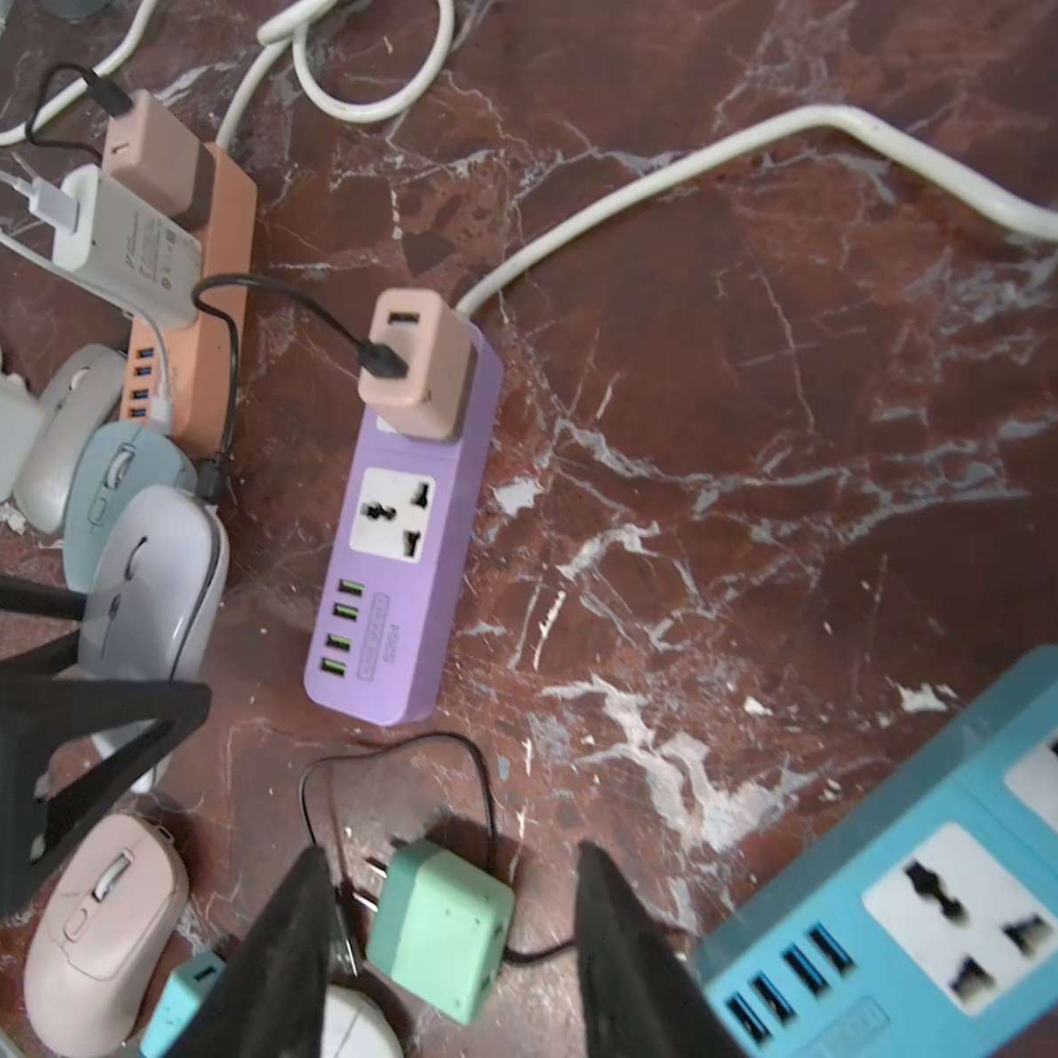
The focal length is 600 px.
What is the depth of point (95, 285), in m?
0.271
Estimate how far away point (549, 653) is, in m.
0.246
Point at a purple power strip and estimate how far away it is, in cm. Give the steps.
Location: (389, 600)
Edge pixels: (342, 506), (471, 535)
Span in the image = sqrt((471 - 342)^2 + (535 - 506)^2) = 132 px
Physical span: about 5.7 cm
Depth = focal length * physical span / span in the image = 600 * 5.7 / 132 = 25.9 cm
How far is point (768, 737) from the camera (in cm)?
21.3
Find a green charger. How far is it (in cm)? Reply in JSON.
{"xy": [442, 920], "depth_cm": 21.6}
